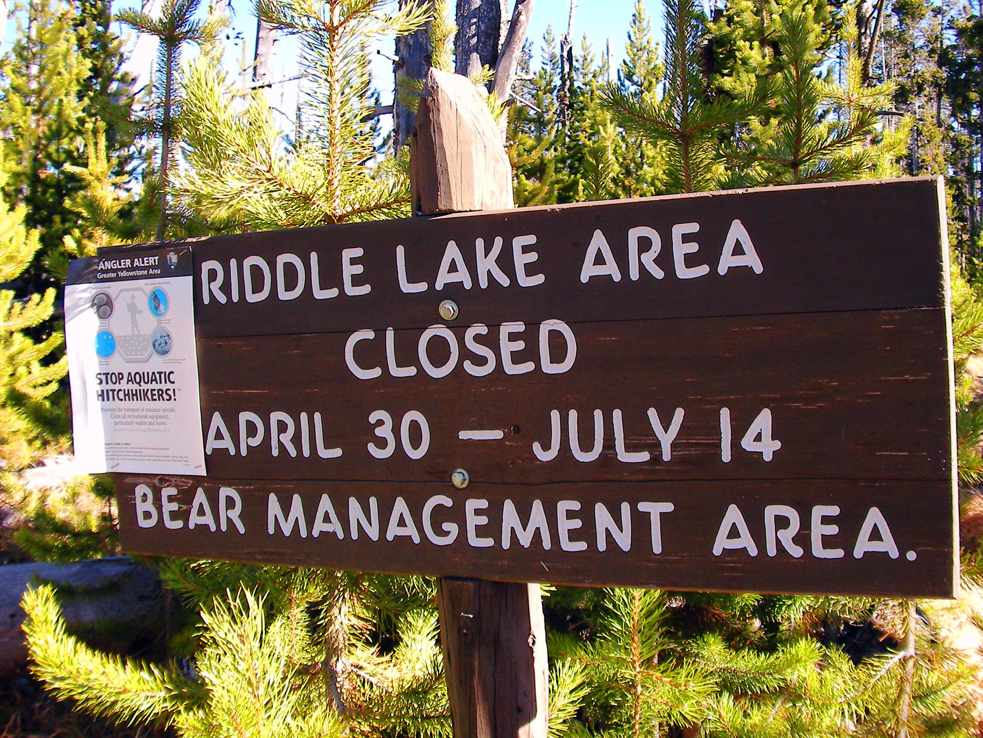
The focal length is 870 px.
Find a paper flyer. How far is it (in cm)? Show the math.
Pixel: (134, 362)
Edges: (126, 254), (142, 472)
Size in the image = √((142 − 126)² + (472 − 254)²) = 219 px
Actual size ≈ 28.8 cm
Depth = focal length × actual size ÷ size in the image = 870 × 28.8 ÷ 219 = 114.4 cm
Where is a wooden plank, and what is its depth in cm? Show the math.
Pixel: (541, 563)
Edges: (122, 522), (954, 551)
Size in the image = √((954 − 122)² + (551 − 522)²) = 833 px
Actual size ≈ 93.8 cm
Depth = focal length × actual size ÷ size in the image = 870 × 93.8 ÷ 833 = 98.0 cm
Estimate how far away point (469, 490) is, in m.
1.02
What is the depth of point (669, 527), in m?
0.97
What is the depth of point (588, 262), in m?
0.99
